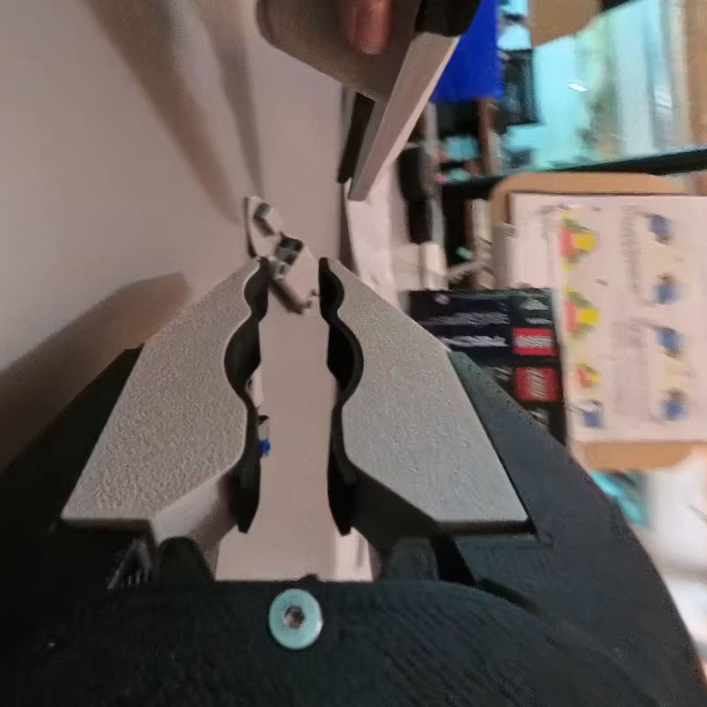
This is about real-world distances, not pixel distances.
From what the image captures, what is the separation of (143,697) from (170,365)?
0.054m

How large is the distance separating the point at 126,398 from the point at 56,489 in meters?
0.019

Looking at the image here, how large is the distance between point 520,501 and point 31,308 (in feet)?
0.351

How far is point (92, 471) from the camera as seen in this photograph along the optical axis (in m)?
0.067

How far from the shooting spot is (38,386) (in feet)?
0.327

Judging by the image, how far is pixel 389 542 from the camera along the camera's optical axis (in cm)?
7.6

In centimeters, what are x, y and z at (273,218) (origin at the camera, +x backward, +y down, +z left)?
(-19.5, -6.1, 3.7)

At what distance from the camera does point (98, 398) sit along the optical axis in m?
0.078

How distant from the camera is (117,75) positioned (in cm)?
11.7

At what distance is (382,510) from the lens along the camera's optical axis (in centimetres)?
7.3

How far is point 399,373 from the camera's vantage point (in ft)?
0.300

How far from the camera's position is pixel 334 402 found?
0.936 ft

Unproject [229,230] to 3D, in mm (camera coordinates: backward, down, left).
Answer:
(-174, -51, 52)

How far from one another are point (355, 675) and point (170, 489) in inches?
1.34

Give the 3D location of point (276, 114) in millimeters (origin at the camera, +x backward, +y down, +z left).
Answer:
(-211, -120, 40)

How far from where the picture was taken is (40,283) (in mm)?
98
